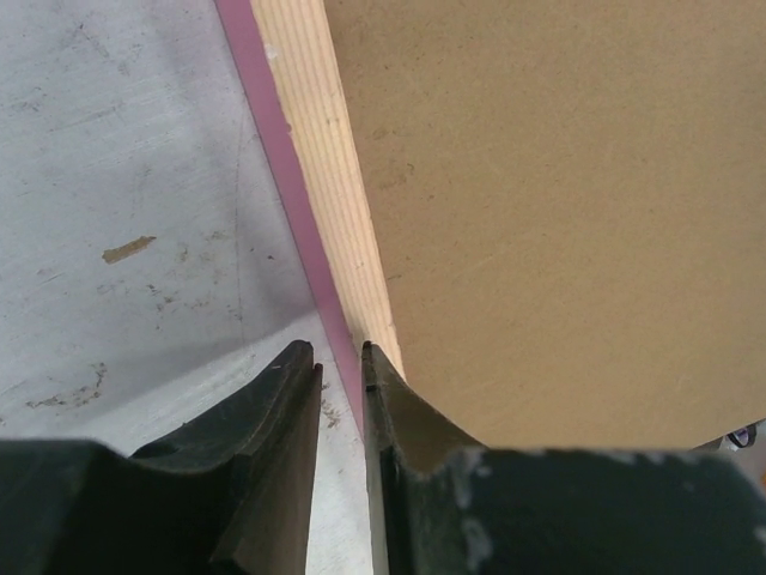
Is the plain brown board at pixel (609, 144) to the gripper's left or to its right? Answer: Right, I think.
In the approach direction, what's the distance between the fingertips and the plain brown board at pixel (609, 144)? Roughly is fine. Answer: 8 cm ahead.
